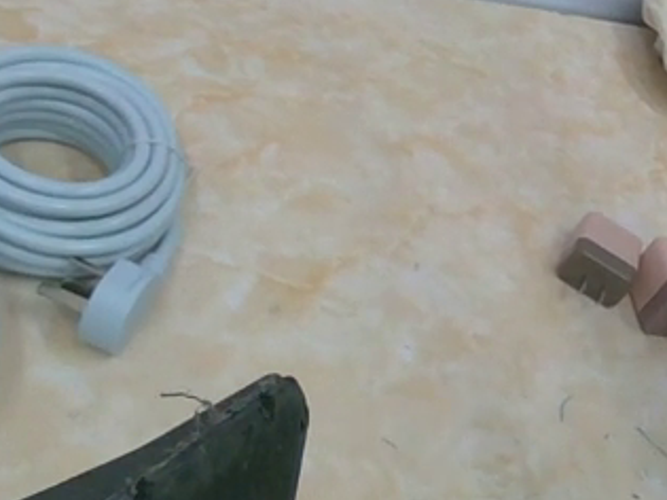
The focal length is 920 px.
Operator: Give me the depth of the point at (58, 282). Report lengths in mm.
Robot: 409 millimetres or so.
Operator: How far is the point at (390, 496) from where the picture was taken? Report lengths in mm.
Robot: Somewhere near 400 millimetres.
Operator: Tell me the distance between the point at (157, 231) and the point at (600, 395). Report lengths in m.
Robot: Looks like 0.238 metres.
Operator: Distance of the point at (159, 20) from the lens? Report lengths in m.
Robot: Approximately 0.551 metres.
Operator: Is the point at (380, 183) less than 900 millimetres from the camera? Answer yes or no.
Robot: yes
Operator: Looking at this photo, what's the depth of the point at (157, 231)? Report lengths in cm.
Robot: Close to 42.3 centimetres.
